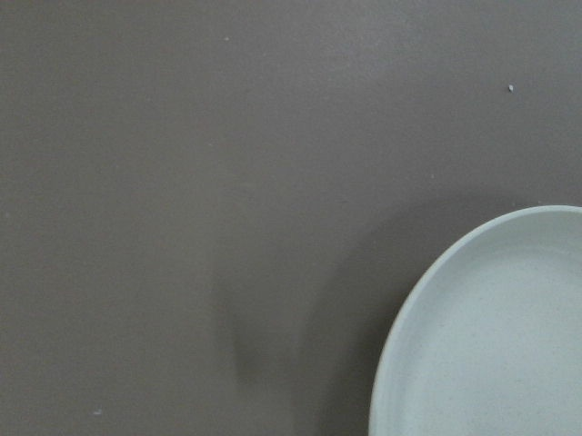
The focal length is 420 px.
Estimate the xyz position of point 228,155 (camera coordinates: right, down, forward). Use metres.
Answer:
(-0.028, -0.029, 0.190)

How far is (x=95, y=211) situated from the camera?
17.4cm

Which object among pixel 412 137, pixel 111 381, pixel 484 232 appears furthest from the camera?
pixel 412 137

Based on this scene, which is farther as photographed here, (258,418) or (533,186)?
(533,186)

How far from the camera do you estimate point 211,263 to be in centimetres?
18.2

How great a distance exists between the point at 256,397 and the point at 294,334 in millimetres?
30

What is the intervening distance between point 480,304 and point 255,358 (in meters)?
0.11

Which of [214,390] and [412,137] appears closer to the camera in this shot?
[214,390]

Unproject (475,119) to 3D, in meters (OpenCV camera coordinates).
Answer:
(0.097, -0.053, 0.223)

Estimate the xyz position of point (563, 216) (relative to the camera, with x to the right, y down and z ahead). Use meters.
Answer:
(0.125, -0.002, 0.195)

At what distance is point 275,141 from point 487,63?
0.13 m

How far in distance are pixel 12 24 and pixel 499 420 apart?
27.9 cm

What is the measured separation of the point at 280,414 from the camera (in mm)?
180

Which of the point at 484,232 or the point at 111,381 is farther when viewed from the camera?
the point at 484,232

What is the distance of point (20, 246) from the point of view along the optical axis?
166 mm

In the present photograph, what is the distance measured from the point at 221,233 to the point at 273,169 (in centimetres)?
3.8

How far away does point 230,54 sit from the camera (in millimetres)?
197

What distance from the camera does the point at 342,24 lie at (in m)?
0.21

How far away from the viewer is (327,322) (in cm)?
19.0

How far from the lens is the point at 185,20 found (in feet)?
0.64

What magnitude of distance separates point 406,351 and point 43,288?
5.96 inches

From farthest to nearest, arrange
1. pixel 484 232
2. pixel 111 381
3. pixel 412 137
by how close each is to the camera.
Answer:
pixel 412 137 → pixel 484 232 → pixel 111 381

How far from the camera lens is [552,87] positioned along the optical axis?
0.782ft
